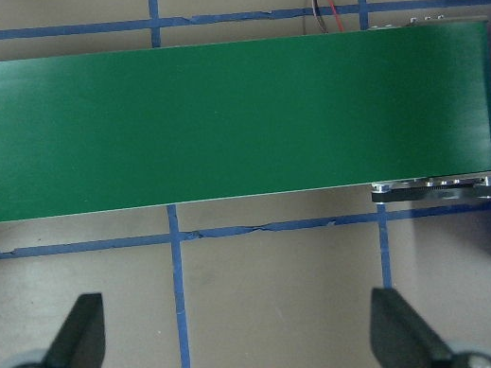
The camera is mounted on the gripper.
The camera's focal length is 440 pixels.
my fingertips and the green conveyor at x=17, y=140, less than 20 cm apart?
No.
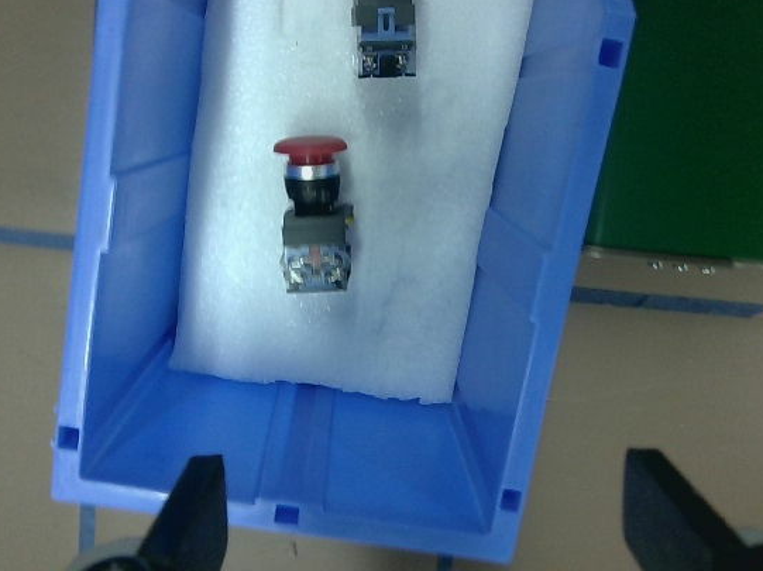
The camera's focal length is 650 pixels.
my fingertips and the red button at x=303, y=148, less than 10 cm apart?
No.
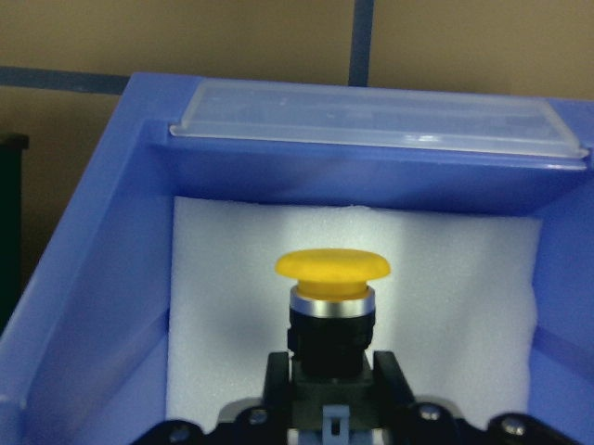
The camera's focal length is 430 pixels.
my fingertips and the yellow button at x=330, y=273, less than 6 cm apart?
Yes.
